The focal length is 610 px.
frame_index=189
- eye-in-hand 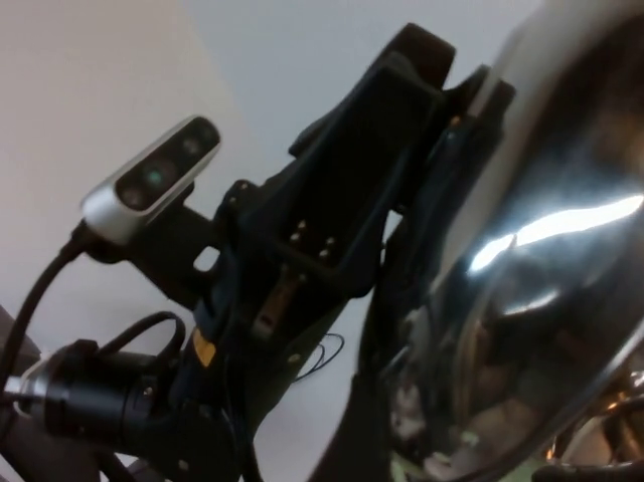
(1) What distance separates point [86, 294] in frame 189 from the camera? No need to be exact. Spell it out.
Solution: Eight hundred twenty-seven millimetres.
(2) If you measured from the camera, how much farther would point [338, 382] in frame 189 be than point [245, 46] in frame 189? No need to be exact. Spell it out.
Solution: Two hundred twenty-nine millimetres.
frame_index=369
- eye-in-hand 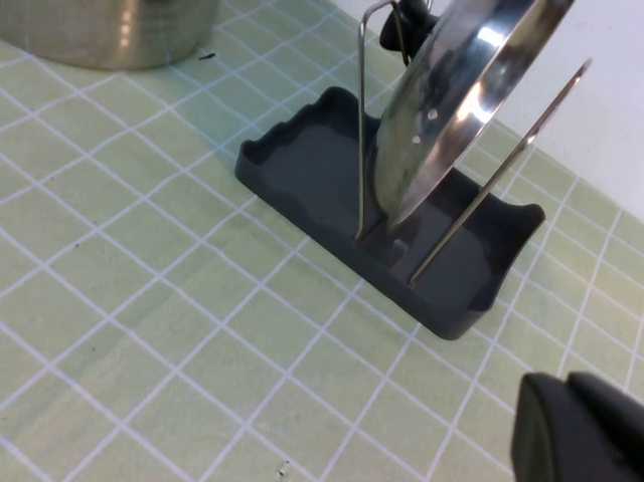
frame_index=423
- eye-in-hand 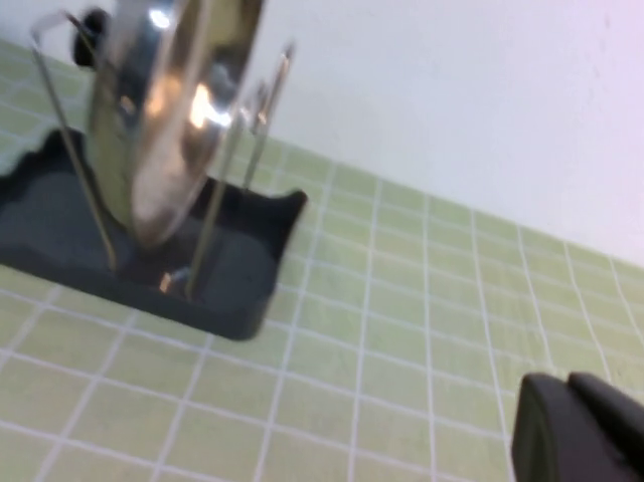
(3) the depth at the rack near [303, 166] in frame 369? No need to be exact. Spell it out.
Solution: Four hundred fifty-eight millimetres.
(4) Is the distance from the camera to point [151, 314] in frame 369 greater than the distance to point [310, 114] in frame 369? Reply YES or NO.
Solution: NO.
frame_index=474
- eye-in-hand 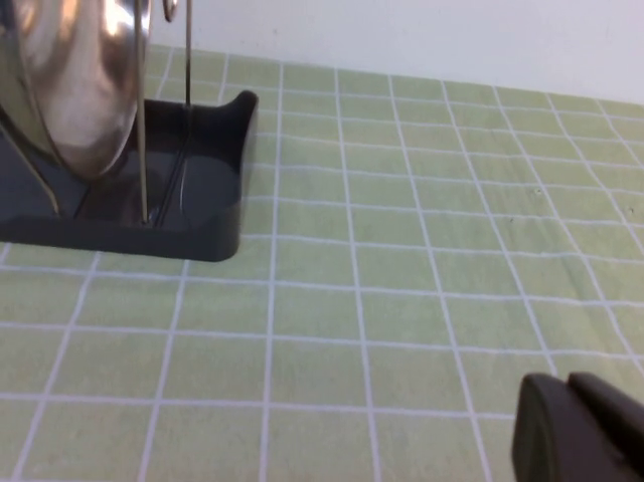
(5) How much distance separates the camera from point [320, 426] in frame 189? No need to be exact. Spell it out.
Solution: Nine hundred eighty-four millimetres.
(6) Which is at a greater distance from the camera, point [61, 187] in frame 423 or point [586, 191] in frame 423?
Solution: Point [586, 191] in frame 423.
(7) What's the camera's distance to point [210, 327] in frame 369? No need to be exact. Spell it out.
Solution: Three hundred fifty-one millimetres.
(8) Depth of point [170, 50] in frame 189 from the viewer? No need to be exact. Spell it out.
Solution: Seven hundred twenty-five millimetres.
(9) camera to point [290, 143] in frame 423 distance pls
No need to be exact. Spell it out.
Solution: Five hundred ninety-three millimetres.
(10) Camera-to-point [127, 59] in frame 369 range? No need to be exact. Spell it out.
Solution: Four hundred fifty-one millimetres.
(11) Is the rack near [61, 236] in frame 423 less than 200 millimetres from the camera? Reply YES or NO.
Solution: NO.
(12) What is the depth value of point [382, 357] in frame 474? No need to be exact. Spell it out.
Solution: Three hundred nine millimetres.
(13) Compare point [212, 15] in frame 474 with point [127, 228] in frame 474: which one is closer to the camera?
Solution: Point [127, 228] in frame 474.
